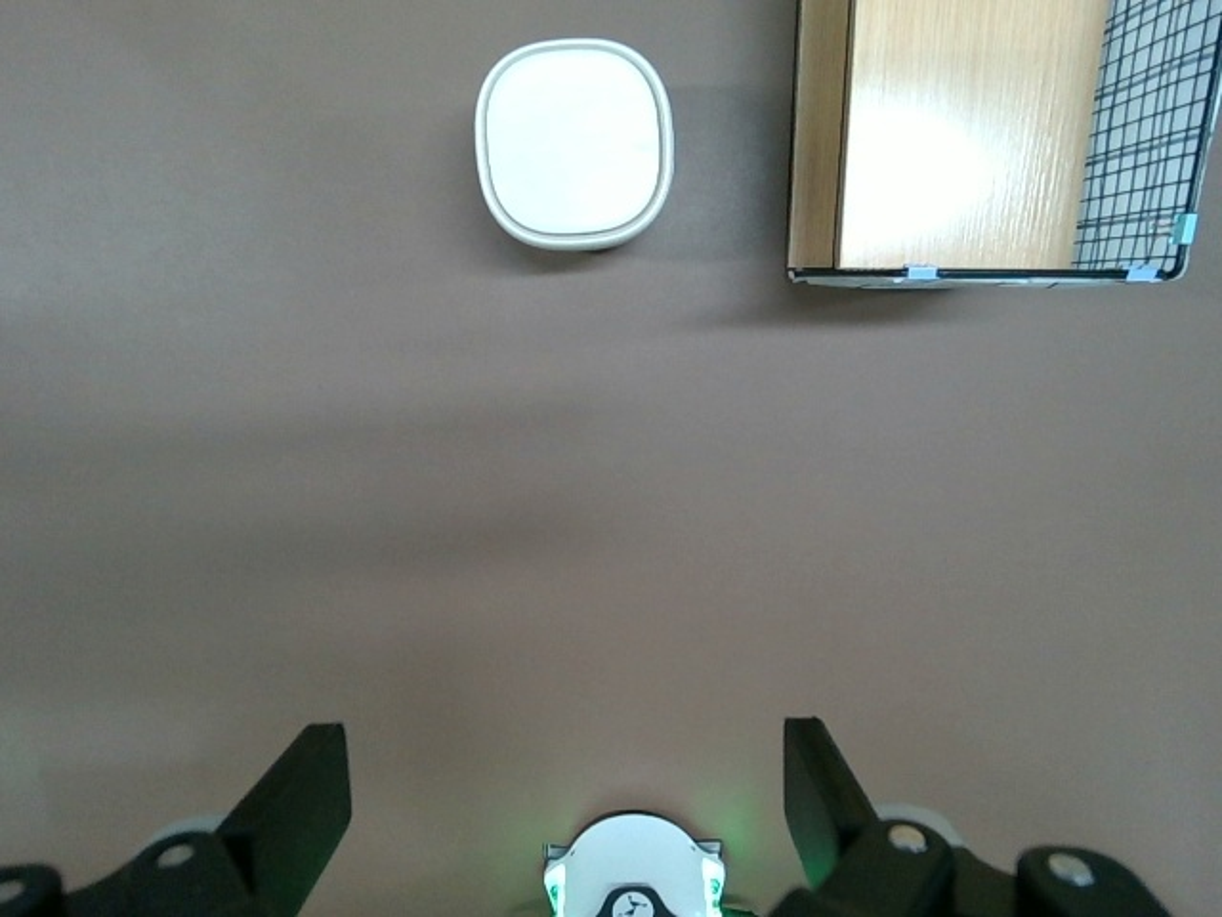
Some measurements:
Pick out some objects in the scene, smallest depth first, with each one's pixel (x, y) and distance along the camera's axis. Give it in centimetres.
1. light wooden board: [969, 121]; 45.4 cm
2. white rounded square container: [575, 149]; 49.2 cm
3. light wooden board: [814, 234]; 58.4 cm

